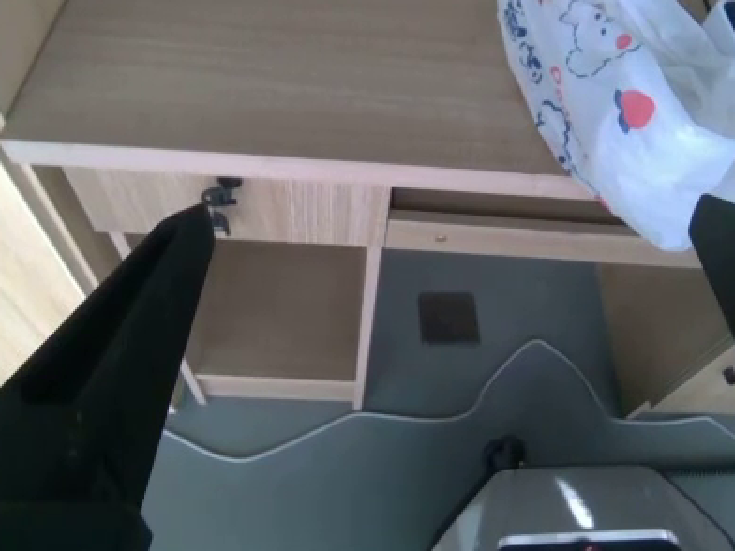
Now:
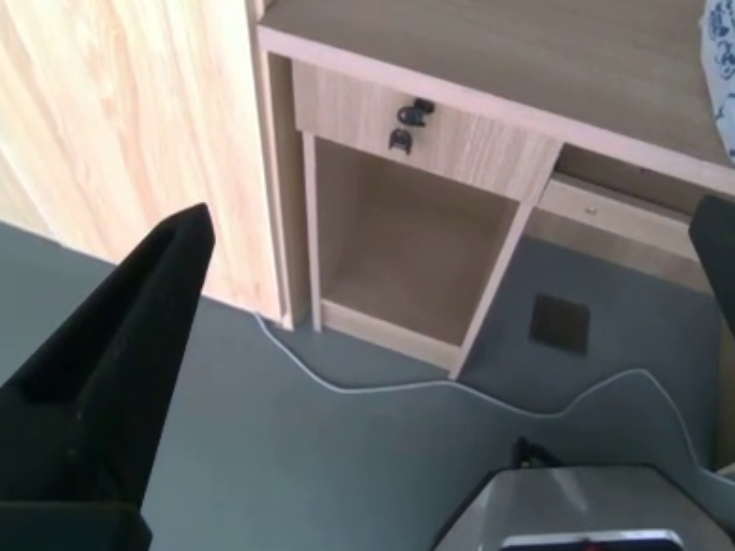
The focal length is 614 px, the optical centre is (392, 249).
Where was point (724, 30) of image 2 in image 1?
[522, 32]
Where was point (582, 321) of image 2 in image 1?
[468, 308]
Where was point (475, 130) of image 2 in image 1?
[294, 194]
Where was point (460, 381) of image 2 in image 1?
[366, 409]
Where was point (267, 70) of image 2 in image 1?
[35, 180]
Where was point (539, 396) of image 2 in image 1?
[445, 399]
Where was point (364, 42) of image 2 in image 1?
[137, 129]
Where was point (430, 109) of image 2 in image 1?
[237, 184]
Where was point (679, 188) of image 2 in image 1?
[518, 200]
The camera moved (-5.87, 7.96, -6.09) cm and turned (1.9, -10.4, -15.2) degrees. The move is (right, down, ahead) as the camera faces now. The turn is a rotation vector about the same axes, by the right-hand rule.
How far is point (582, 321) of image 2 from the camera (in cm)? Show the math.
Same point in image 1: (468, 308)
Lens distortion: small
Without the rotation = (468, 308) rotated by (-1.9, 10.4, 15.2) degrees = (562, 365)
Disparity in y = 365 - 321 = 44 px
Pixels from centre = 365 - 249 = 116 px
Depth = (focal length * move down - pixels from centre * move ahead) / disparity = (614 * 7.96 - 116 * (-6.09)) / 44 = (4887.44 - (-706.44)) / 44 = 5593.88 / 44 = 127.1 cm
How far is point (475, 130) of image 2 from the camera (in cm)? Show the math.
Same point in image 1: (294, 194)
Lens distortion: small
Without the rotation = (294, 194) rotated by (-1.9, 10.4, 15.2) degrees = (420, 206)
Disparity in y = 206 - 130 = 76 px
Pixels from centre = 206 - 249 = -43 px
Depth = (focal length * move down - pixels from centre * move ahead) / disparity = (614 * 7.96 - (-43) * (-6.09)) / 76 = (4887.44 - 261.87) / 76 = 4625.57 / 76 = 60.9 cm
